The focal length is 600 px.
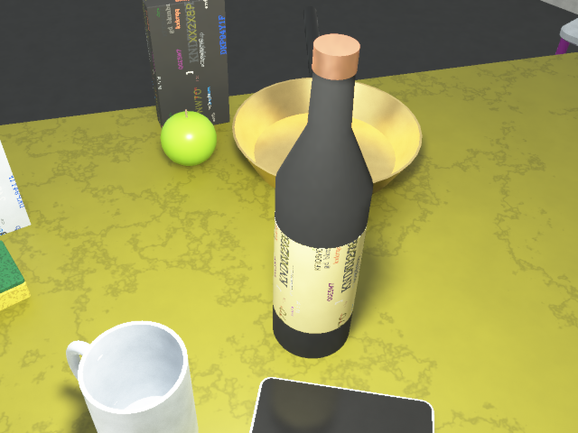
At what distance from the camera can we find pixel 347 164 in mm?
432

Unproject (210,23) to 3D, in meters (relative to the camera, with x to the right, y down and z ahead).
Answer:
(-0.095, -0.235, 0.738)

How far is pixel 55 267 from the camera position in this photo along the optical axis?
641 mm

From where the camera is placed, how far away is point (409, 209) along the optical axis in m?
0.725

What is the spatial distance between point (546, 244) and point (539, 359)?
0.534ft

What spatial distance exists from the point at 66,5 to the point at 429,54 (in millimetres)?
1690

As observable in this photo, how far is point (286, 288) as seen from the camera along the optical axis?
51.4 cm

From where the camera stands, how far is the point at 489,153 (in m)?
0.810

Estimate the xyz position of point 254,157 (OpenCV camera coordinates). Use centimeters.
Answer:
(-4.5, -7.6, 78.1)

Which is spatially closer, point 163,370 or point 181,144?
point 163,370

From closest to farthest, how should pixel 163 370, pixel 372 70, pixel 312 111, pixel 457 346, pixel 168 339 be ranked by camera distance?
pixel 312 111 → pixel 168 339 → pixel 163 370 → pixel 457 346 → pixel 372 70

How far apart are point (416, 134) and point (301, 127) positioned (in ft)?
0.529

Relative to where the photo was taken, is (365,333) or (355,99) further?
(355,99)

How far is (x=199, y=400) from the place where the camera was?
1.753ft

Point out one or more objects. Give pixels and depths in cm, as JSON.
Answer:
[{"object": "bottle", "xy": [321, 212], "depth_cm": 44.1}]

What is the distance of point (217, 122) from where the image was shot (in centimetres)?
83.7

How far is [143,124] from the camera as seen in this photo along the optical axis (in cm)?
83.5

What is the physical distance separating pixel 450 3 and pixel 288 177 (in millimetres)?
2853
